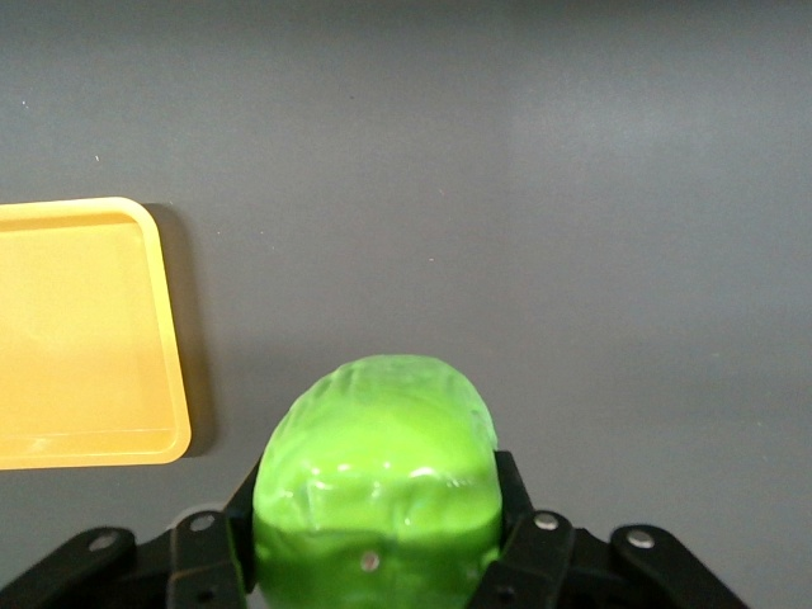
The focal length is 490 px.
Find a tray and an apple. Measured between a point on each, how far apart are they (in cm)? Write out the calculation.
Tray: at (75, 330), depth: about 50.1 cm
Apple: at (373, 433), depth: about 10.9 cm
Difference in the image plane: about 33.6 cm
Depth difference = 50.1 - 10.9 = 39.2 cm
Distance = sqrt(difference in the image plane^2 + depth difference^2) = sqrt(33.6^2 + 39.2^2) = 51.6 cm
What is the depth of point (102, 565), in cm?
9.9
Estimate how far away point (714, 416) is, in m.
0.487
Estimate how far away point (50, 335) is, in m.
0.503
